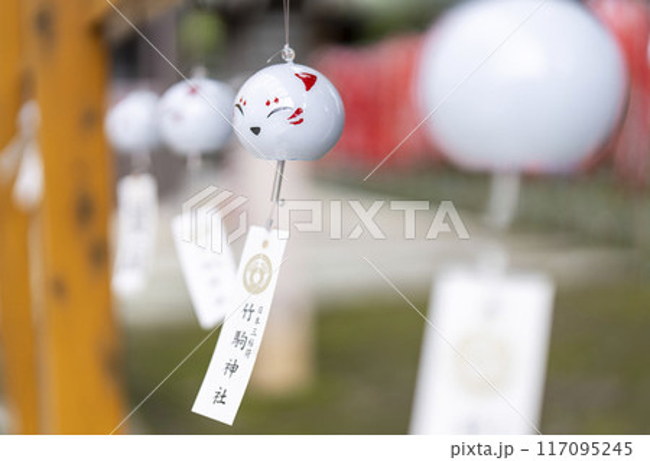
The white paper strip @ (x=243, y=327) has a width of 2.8 cm.
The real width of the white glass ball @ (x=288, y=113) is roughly 8.1 cm.
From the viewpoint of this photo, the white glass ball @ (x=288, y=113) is 83.4 cm away.
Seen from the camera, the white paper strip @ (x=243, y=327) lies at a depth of 81.6 cm.
